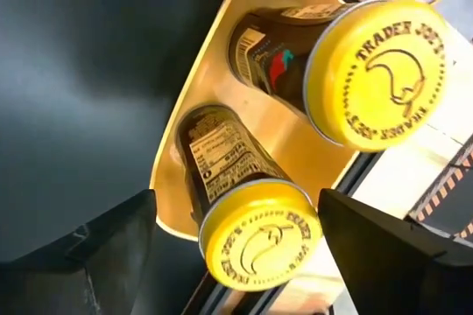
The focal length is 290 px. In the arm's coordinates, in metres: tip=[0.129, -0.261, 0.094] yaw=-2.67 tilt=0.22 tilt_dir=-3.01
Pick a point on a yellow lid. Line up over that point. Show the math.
Yellow lid: at (375, 82)
Going straight down, the gripper lands at: (244, 204)
Gap right in the image ≈ 0.038 m
Gap up in the image ≈ 0.046 m
Image right, in the arm's axes = (cos(yaw), sin(yaw)) = (cos(-2.67), sin(-2.67)) = (-0.891, -0.454)
Image up, in the arm's axes = (-sin(yaw), cos(yaw)) = (0.454, -0.891)
Move = gap right × image right + gap up × image up = 0.038 × (-0.891, -0.454) + 0.046 × (0.454, -0.891) = (-0.013, -0.058) m
Goal = tip + move = (0.129, -0.261) + (-0.013, -0.058) = (0.116, -0.319) m
Length of the move = √((-0.013)² + (-0.058)²) = 0.059 m
Already lined up (within 0.02 m)? 0.059 ≥ 0.02, so no
